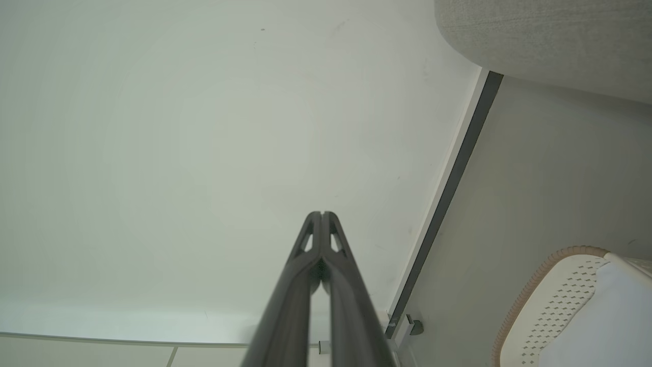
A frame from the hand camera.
Q: Now determine: the spot at column 191, row 254 or the spot at column 239, row 80, which is farther from the camera? Reply in plain English.
A: The spot at column 191, row 254, I'd say.
Q: How far are the spot at column 97, row 72 and the spot at column 87, row 273 from each other? Reply in plain English.
A: ~748 millimetres
Q: The spot at column 97, row 72 — depth? Reply in plain English.
A: About 549 millimetres.
Q: How far apart are the spot at column 487, row 321 and the spot at column 481, row 224 in real space, point to point? Reply in plain English.
A: Around 256 millimetres.
Q: How much larger is the depth of the spot at column 87, row 273 than that of the spot at column 358, row 24? Reply in plain English.
A: 341 millimetres more distance.
Q: what depth is the spot at column 481, row 224 at
Reply in plain English.
A: Somewhere near 675 millimetres.
Q: Give me the range from the camera to the spot at column 487, row 321. Reply in plain English.
A: It's about 627 millimetres away.
